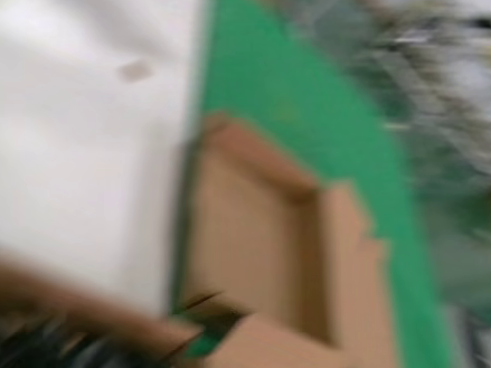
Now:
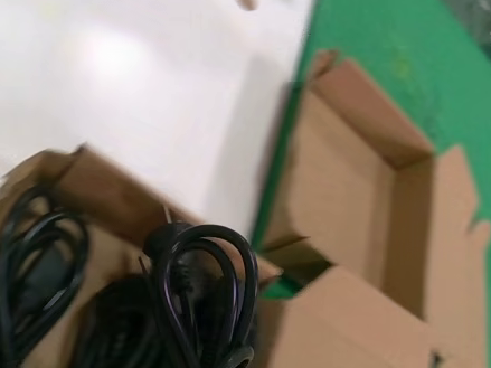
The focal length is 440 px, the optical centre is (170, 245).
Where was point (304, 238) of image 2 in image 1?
[216, 295]
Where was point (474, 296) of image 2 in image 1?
[381, 310]
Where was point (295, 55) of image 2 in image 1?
[189, 116]
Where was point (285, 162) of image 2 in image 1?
[191, 222]
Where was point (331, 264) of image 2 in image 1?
[247, 313]
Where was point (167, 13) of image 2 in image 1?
[61, 96]
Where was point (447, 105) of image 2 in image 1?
[332, 139]
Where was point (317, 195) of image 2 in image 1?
[226, 244]
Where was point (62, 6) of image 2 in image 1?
out of view
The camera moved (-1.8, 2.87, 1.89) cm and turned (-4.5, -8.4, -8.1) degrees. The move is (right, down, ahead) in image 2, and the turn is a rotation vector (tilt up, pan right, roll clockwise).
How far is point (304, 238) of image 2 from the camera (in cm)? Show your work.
Same point in image 1: (216, 295)
Lens distortion: small
With the camera's turn undone = (216, 295) rotated by (4.5, 8.4, 8.1) degrees = (277, 272)
Shift in y = 272 - 238 = 34 px
Pixels from centre = 272 - 245 = 27 px
Depth = (focal length * move down - pixels from centre * move ahead) / shift = (440 * 2.87 - 27 * 1.89) / 34 = (1262.8 - 51.03) / 34 = 1211.77 / 34 = 35.6 cm
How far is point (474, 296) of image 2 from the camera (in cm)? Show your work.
Same point in image 1: (381, 310)
Lens distortion: too large to triangulate
Depth by eye: about 59.1 cm
